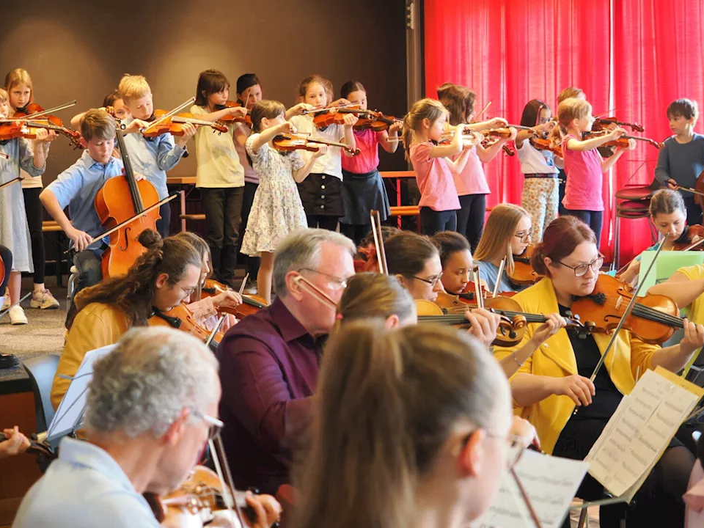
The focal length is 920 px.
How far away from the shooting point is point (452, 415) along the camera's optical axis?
108 cm

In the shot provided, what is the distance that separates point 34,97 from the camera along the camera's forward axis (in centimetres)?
810

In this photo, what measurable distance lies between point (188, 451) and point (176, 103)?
7.51m

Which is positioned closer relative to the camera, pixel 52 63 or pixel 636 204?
pixel 636 204

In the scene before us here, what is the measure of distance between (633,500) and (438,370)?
162cm

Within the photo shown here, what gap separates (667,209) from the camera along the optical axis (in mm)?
4561

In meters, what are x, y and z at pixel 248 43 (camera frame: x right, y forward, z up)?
(-0.99, 8.76, 2.10)

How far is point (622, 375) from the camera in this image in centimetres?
282

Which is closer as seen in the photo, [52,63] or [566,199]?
[566,199]

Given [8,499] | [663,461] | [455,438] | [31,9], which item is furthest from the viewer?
[31,9]

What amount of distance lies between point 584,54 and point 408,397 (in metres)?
7.21

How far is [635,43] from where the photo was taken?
745cm

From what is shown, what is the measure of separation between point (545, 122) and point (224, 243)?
2.49 meters

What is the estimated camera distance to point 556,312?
2832 mm

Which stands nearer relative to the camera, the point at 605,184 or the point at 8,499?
the point at 8,499

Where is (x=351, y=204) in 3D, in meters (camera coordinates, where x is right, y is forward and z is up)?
(0.00, 5.78, 0.37)

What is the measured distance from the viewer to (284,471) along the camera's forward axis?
207cm

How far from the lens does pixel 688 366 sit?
2778 millimetres

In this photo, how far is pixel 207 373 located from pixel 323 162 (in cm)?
416

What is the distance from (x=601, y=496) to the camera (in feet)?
8.66

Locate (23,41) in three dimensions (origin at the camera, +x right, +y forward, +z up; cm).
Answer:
(-293, 811, 199)

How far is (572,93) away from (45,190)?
4.31 metres

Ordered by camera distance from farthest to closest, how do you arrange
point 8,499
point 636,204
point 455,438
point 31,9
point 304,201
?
point 31,9 > point 636,204 > point 304,201 > point 8,499 > point 455,438
